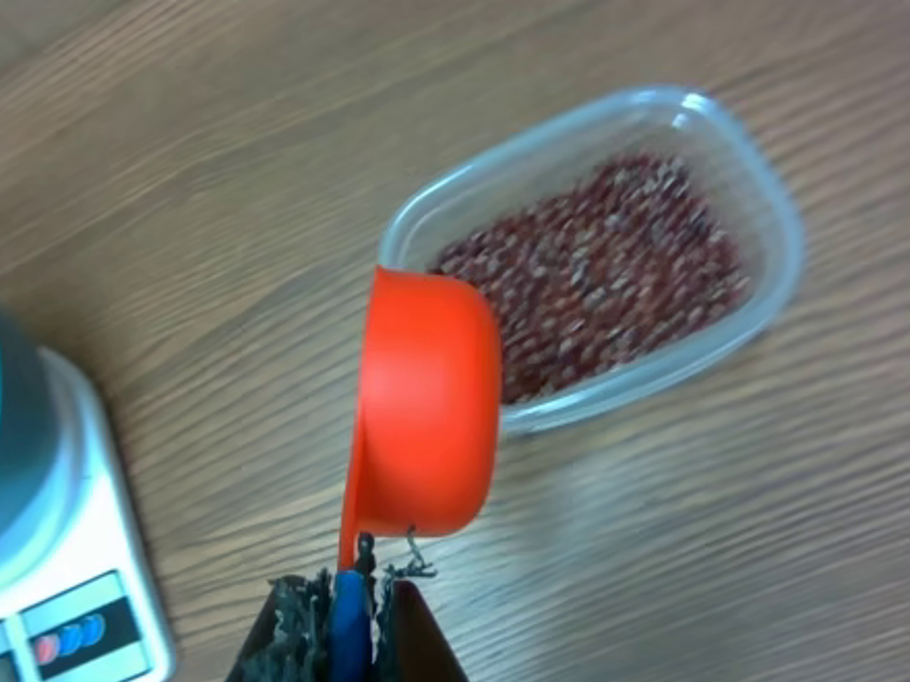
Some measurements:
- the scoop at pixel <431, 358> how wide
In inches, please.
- Probably around 1.1 inches.
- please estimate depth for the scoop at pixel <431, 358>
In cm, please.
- Somewhere near 13.0 centimeters.
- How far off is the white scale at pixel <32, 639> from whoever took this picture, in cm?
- About 35.5 centimeters from the camera.
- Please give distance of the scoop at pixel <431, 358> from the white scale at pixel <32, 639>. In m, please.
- Somewhere around 0.329 meters.
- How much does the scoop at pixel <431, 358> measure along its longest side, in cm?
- Roughly 5.2 centimeters at its longest.
